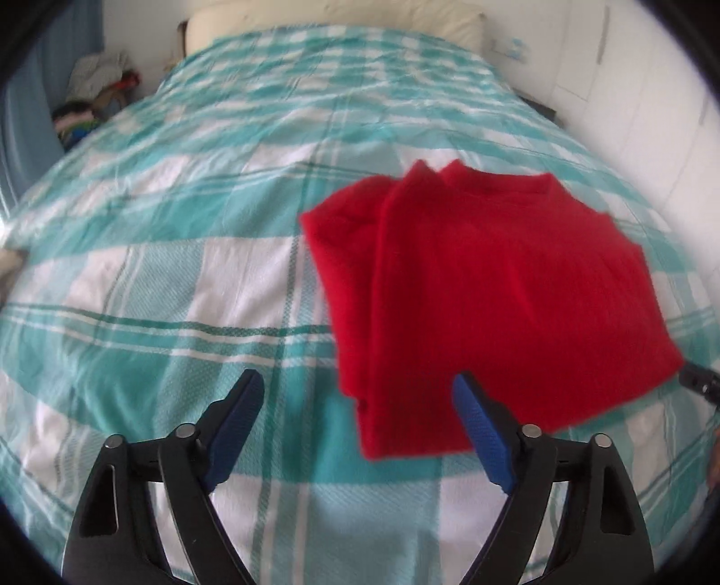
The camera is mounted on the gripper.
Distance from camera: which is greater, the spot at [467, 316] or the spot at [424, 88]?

Of the spot at [467, 316] and the spot at [424, 88], the one farther from the camera is the spot at [424, 88].

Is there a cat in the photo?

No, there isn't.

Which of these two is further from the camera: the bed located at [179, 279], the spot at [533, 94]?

Of the two, the bed located at [179, 279] and the spot at [533, 94], the farther is the spot at [533, 94].

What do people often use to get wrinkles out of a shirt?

A clothes iron

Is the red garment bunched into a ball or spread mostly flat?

The red garment is spread mostly flat, with one side folded over.

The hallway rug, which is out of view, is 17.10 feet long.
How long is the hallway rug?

17.10 feet

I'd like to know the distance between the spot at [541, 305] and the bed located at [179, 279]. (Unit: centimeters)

As the crow flies, the spot at [541, 305] to the bed located at [179, 279] is 27.0 cm.

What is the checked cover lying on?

The checked cover is lying on the bed.

